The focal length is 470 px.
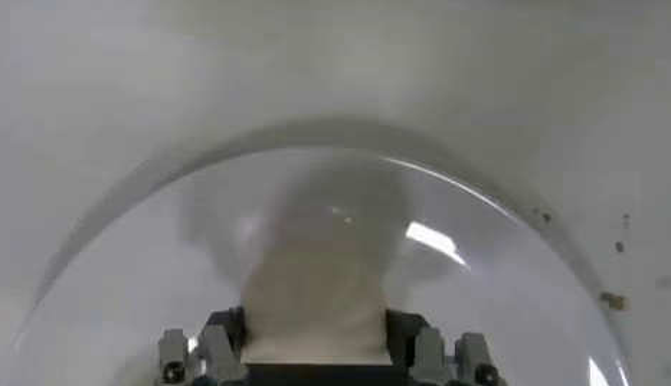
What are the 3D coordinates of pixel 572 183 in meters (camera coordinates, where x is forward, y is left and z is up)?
(0.278, -0.132, 0.005)

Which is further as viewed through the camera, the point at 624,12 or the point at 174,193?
the point at 624,12

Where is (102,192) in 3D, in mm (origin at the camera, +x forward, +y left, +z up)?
(245, 126, 1)

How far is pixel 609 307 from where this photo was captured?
10.77 inches

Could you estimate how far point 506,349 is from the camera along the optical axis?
256 millimetres

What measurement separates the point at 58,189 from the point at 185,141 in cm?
7.3

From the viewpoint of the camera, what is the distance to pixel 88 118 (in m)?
0.248

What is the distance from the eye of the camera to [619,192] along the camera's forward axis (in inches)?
11.05

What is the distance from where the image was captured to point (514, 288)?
25.3 centimetres

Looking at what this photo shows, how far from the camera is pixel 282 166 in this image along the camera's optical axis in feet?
0.759

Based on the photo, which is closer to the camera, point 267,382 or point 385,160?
point 267,382

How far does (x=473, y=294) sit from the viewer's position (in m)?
0.254

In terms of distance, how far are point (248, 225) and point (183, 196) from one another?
3.5 cm

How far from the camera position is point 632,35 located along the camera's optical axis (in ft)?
0.956

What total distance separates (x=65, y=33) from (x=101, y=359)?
0.177 m

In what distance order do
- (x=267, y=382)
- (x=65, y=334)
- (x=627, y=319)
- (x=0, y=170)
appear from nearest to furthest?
1. (x=267, y=382)
2. (x=65, y=334)
3. (x=0, y=170)
4. (x=627, y=319)

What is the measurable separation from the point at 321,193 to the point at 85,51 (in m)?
0.154

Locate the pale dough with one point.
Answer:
(316, 301)
